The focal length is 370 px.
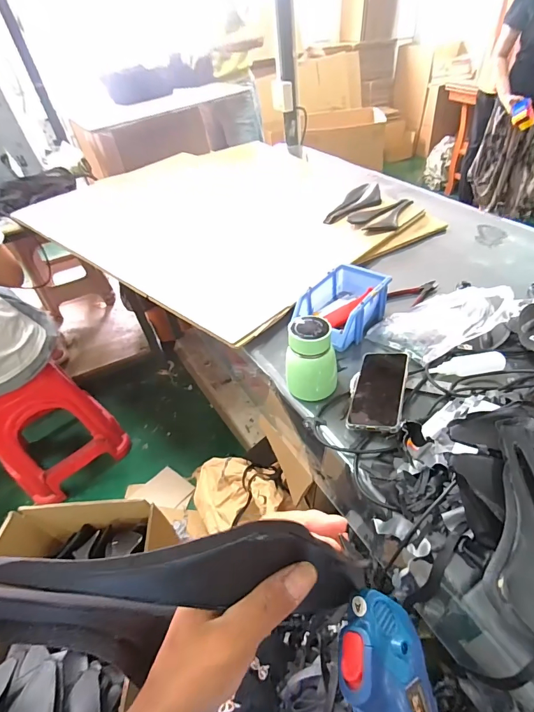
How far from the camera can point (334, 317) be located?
73.6cm

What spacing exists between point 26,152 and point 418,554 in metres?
2.077

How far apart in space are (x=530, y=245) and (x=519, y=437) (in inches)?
27.80

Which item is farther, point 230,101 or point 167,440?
point 230,101

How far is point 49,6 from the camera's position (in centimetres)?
179.8

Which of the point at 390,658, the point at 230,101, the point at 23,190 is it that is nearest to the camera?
the point at 390,658

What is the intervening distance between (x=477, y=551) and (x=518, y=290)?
63.1 centimetres

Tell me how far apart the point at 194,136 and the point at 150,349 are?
3.922 feet

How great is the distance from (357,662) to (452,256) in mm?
946

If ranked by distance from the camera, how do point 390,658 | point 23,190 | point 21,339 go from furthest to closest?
point 23,190 > point 21,339 > point 390,658

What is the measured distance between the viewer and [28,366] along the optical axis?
4.131 ft

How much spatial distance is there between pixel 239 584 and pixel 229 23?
263.8 centimetres

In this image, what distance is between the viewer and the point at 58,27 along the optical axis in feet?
6.006

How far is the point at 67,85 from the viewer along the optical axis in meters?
1.895

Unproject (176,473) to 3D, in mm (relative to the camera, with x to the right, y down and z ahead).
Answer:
(-369, 504, 1529)

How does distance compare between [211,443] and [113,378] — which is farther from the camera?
[113,378]

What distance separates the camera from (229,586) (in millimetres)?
188

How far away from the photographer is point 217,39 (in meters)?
2.177

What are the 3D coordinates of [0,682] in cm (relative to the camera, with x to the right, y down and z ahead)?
(-39.6, 49.2, 53.1)

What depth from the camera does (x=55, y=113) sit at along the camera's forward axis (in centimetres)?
188.4

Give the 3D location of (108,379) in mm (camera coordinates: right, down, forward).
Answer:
(-734, 135, 1818)

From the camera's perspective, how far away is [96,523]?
87.8 centimetres

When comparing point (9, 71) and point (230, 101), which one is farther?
point (230, 101)
